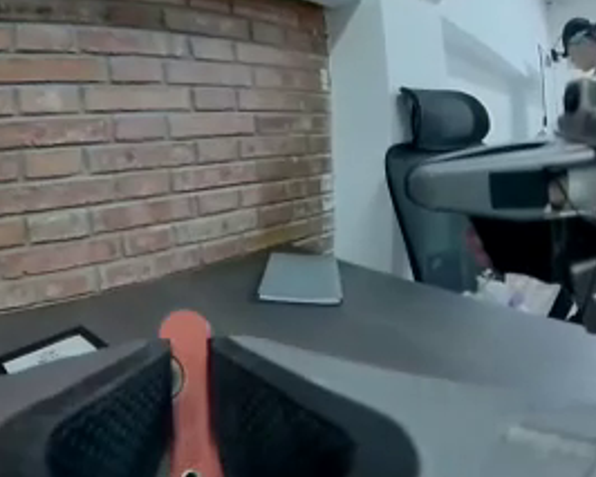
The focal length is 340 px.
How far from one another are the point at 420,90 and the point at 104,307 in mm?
892

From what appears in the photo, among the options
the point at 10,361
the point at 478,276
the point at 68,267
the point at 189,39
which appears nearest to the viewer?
the point at 10,361

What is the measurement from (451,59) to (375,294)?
1560 mm

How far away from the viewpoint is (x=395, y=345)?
0.514 metres

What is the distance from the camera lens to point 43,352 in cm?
38.2

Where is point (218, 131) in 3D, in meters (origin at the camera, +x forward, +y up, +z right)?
(0.712, 0.238, -0.169)

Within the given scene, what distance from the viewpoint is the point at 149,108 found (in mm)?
580

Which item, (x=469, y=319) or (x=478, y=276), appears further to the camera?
(x=478, y=276)

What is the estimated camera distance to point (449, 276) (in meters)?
0.889

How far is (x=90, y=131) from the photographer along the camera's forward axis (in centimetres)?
50.6

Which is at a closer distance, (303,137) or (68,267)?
(68,267)

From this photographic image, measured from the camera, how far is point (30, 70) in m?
0.396

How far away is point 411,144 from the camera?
0.839m

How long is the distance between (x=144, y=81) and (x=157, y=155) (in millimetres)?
155

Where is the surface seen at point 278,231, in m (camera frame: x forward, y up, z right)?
(0.917, 0.017, -0.049)

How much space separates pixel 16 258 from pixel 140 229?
0.246 m

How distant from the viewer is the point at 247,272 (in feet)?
2.439

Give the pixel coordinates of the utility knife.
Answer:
(184, 413)
